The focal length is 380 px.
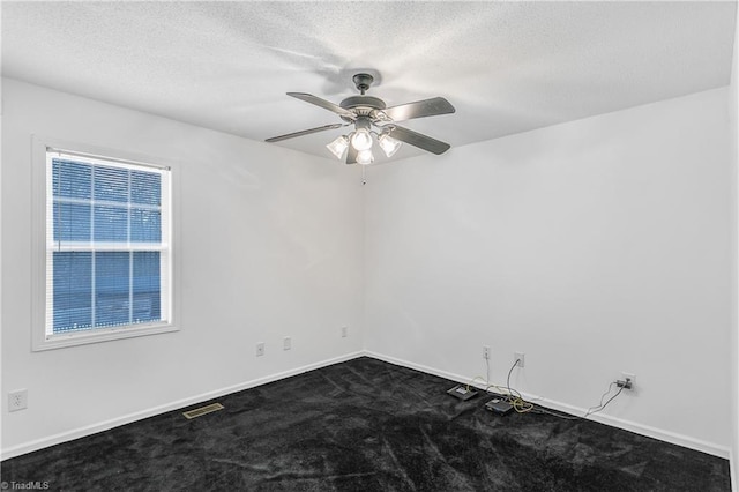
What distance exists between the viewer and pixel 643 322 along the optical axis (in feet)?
9.25

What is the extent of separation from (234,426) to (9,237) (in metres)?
1.97

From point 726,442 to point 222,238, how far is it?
406 cm

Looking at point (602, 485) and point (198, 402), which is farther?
point (198, 402)

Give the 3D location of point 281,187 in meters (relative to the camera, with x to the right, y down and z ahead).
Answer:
(-0.93, -0.61, 4.04)

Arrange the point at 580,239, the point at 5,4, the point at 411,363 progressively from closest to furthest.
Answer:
the point at 5,4, the point at 580,239, the point at 411,363

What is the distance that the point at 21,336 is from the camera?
2512 mm

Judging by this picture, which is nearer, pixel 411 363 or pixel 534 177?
pixel 534 177

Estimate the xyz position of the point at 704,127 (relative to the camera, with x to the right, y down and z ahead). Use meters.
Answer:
(2.24, -0.79, 2.57)

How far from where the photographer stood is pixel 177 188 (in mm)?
3256

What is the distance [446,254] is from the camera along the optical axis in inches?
160

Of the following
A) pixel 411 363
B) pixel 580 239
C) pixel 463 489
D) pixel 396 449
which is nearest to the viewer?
pixel 463 489

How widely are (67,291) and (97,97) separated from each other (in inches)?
55.3

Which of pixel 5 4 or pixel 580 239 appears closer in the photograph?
pixel 5 4

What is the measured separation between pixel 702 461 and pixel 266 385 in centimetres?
342

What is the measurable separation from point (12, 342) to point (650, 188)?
4.47m

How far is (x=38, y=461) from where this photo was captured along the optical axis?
241cm

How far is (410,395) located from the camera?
3531 mm

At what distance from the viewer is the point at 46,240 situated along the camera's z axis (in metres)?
2.63

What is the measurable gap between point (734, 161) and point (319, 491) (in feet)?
9.37

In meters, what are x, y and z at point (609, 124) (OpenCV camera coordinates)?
(1.85, -0.94, 2.98)

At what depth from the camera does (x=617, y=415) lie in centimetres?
291

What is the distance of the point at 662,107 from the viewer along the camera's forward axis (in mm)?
2738
